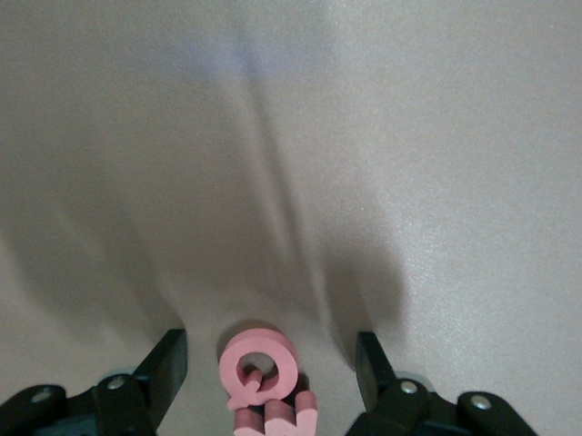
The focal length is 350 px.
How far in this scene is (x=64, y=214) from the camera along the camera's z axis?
13.7cm

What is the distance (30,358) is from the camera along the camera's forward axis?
0.498ft

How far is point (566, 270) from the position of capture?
13.6 centimetres

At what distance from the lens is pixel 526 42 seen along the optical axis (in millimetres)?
118

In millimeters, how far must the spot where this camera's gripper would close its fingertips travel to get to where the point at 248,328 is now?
27

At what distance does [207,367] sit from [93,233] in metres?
0.073

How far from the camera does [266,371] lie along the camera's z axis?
15.1 cm

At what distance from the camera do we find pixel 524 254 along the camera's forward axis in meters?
0.136

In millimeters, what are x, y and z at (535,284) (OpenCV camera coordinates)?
(96, 25, 138)

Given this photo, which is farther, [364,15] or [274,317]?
[274,317]

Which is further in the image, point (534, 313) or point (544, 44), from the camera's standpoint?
point (534, 313)

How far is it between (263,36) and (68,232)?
10.6cm

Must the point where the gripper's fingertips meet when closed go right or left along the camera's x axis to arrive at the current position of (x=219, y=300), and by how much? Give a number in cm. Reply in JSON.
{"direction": "left", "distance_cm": 2.0}

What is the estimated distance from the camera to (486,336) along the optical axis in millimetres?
144

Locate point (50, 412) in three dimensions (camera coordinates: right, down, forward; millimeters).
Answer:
(-67, 53, 97)

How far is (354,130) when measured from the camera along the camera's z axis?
126 millimetres

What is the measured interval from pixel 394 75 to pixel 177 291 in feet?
0.380

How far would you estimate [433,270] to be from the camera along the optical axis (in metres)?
0.138

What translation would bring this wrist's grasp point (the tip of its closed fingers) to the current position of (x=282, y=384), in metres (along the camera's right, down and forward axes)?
(0.006, 0.005, -0.020)

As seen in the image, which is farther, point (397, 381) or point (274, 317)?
point (274, 317)

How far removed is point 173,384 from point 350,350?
0.240 ft

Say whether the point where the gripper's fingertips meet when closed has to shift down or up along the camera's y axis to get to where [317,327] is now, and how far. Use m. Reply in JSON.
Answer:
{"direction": "up", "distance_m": 0.019}

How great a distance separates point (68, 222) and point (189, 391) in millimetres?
87

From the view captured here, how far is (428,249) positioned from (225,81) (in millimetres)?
98

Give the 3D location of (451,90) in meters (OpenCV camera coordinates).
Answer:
(0.055, -0.046, 0.122)
